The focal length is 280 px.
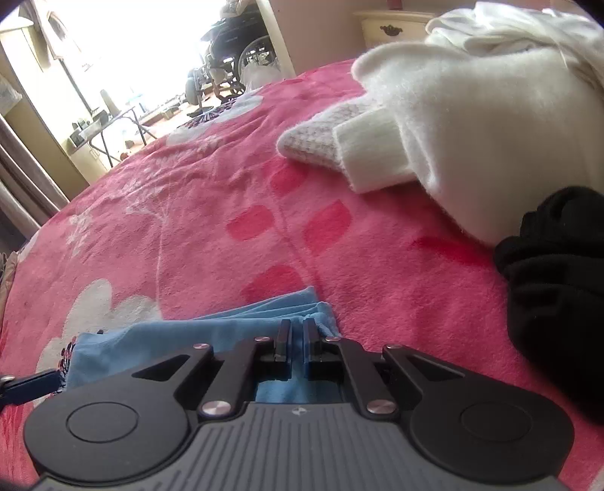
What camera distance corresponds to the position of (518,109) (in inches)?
4.61

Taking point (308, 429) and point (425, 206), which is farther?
point (425, 206)

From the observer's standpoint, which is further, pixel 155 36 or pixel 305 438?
pixel 155 36

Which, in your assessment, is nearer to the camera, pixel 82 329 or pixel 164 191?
pixel 82 329

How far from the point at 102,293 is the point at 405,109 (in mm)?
335

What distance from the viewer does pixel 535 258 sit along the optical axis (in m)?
0.101

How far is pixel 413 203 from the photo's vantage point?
21.1 centimetres

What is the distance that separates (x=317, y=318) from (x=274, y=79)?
1628mm

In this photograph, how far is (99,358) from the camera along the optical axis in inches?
6.75

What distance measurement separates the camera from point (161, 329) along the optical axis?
16.4cm

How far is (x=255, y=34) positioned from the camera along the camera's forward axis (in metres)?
1.363

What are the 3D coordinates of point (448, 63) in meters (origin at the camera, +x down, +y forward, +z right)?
(-0.132, 0.150, 0.105)

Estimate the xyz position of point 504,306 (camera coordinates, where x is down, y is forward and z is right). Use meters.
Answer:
(0.036, 0.137, 0.125)

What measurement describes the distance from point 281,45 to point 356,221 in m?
1.396

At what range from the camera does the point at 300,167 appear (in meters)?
0.288

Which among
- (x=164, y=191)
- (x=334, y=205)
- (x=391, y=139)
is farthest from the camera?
(x=164, y=191)

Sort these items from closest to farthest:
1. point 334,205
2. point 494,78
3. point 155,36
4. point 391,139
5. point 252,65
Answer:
point 494,78 → point 391,139 → point 334,205 → point 252,65 → point 155,36

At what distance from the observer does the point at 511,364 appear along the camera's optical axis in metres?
0.115

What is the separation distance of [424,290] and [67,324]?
0.371m

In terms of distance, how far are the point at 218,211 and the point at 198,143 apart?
18.1 centimetres

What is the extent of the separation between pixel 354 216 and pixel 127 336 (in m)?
0.204

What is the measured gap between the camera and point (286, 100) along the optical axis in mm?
420

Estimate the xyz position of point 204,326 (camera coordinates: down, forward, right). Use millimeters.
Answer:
(47, 151, -57)
